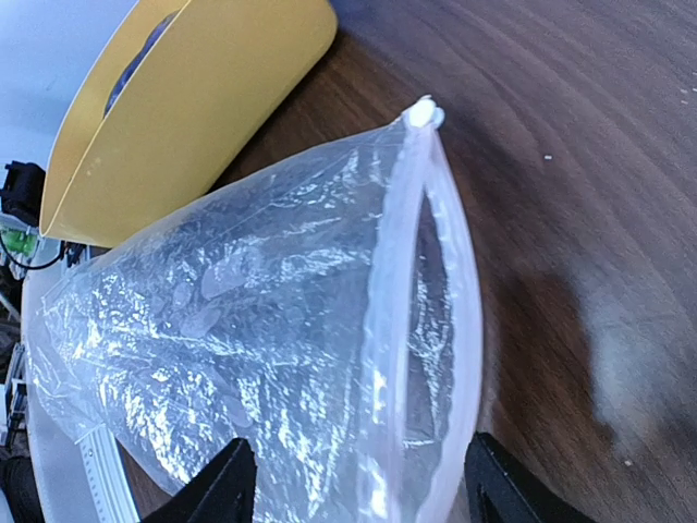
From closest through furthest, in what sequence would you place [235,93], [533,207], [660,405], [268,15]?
[660,405], [533,207], [268,15], [235,93]

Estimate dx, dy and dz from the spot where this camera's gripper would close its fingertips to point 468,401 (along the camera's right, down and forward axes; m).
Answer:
(0.049, 0.009, 0.059)

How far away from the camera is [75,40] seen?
452mm

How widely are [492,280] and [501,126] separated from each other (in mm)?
83

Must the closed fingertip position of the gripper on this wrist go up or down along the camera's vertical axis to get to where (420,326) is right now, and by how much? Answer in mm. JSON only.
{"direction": "up", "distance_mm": 23}

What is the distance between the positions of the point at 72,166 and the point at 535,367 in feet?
1.482

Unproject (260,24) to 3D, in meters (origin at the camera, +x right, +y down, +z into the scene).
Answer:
(-0.060, -0.151, 0.199)

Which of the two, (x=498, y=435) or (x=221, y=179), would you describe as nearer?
(x=498, y=435)

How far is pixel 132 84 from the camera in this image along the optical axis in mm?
177

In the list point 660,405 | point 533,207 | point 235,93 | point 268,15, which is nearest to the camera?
point 660,405

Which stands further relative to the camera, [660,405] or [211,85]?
[211,85]

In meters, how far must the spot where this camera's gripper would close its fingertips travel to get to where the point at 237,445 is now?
0.033

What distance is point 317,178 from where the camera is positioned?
0.700 ft

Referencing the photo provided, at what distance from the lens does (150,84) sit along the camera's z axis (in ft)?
0.606

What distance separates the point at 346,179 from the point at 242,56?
11.3 centimetres

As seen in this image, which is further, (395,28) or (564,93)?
(395,28)

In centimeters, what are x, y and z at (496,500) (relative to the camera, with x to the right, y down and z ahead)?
(3.3, 5.7, 7.0)

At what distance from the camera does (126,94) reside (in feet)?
0.587

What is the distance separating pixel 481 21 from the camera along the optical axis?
19.8cm

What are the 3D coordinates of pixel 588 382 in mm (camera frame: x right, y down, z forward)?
(101, 53, 131)

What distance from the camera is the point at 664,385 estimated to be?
0.112m

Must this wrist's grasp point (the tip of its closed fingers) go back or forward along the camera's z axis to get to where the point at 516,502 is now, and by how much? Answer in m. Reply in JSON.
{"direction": "back", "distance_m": 0.034}

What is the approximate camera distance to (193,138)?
23.7 cm

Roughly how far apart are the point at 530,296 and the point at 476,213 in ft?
0.163

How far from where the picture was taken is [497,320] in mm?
160

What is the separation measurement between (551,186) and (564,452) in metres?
0.123
